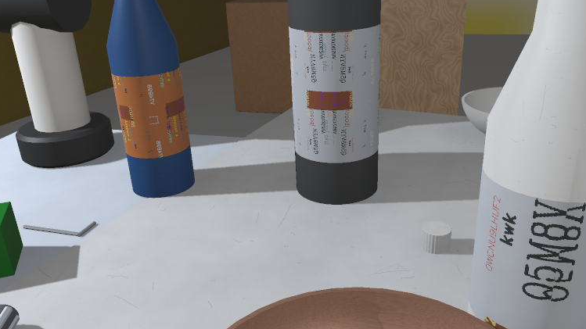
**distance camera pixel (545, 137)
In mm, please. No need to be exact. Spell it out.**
two hundred five millimetres

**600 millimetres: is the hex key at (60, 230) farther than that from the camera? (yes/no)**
no

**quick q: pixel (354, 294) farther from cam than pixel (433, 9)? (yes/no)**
no

